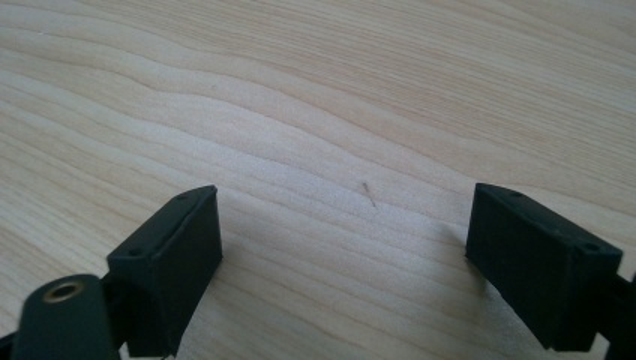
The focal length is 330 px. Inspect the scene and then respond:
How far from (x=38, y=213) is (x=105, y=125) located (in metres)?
0.039

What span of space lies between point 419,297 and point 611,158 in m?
0.094

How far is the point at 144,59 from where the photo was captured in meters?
0.145

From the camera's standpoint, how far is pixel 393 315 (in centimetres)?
9.5

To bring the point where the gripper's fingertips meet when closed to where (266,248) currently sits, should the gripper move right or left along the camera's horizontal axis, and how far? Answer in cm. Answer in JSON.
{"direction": "left", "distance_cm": 2.5}

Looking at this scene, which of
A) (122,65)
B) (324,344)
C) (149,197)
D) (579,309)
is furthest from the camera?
(122,65)

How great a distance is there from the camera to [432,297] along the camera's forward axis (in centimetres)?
9.8

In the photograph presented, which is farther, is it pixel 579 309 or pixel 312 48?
pixel 312 48

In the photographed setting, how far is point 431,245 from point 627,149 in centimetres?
8.9

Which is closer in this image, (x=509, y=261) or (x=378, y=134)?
(x=509, y=261)

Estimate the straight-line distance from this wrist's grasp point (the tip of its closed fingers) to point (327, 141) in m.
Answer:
0.025

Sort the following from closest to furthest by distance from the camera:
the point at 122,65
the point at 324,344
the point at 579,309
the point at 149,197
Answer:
the point at 579,309 < the point at 324,344 < the point at 149,197 < the point at 122,65

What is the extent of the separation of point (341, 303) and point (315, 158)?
0.168 ft

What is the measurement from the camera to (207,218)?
3.08 inches

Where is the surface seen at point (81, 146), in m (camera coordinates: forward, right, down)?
(0.122, -0.089, -0.013)

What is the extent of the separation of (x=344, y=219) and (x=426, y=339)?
43mm

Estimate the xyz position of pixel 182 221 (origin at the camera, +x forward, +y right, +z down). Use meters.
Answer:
(0.067, -0.028, 0.009)

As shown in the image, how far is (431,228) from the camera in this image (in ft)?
0.354

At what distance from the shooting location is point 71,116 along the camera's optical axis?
0.129 metres

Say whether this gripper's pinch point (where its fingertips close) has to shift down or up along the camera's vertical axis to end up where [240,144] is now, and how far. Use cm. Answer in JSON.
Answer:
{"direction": "up", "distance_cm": 2.0}

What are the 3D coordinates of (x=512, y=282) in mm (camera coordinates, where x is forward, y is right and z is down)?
(75, 45, 24)

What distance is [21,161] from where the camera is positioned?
0.390 feet

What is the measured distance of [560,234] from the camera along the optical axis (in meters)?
0.063

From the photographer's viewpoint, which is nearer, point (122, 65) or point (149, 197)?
point (149, 197)

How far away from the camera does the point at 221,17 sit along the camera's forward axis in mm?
160

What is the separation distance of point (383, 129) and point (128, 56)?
0.118 m

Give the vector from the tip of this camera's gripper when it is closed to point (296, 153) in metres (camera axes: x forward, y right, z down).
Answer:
(0.009, -0.017, -0.016)
